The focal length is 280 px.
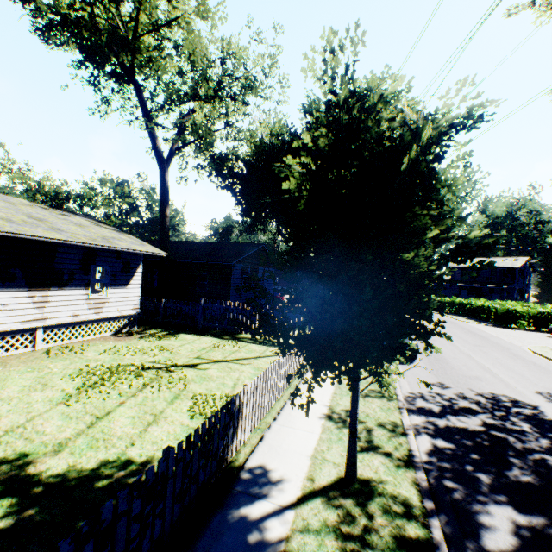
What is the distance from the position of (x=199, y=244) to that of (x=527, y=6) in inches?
1052

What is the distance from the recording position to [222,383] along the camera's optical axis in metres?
9.19

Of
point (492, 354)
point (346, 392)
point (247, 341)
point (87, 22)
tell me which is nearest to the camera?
point (346, 392)

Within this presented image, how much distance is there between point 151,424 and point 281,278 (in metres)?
5.12

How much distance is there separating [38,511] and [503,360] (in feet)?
62.7

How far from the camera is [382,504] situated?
4.47m

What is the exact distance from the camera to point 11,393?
7.52m

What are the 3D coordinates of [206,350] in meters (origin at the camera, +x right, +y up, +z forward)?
(-3.24, -3.48, 12.87)

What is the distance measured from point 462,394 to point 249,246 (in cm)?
1939

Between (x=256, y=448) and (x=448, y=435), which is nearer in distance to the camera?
(x=256, y=448)

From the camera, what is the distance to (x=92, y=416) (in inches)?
263

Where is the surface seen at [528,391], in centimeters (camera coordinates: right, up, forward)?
(951, -434, 1041)

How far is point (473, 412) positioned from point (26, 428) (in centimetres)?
1161

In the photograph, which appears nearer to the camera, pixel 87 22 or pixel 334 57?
pixel 334 57

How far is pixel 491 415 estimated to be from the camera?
818 centimetres

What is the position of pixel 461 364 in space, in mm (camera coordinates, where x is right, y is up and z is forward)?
(9070, -4314, 13469)

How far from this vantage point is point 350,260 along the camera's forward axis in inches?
168

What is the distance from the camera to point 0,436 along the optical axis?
5.68 meters

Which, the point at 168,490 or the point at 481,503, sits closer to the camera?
the point at 168,490

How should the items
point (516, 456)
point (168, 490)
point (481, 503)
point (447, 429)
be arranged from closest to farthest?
point (168, 490)
point (481, 503)
point (516, 456)
point (447, 429)

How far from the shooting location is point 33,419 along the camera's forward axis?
6.37 m

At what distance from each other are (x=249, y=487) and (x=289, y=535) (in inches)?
40.5

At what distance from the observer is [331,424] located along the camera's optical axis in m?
6.84
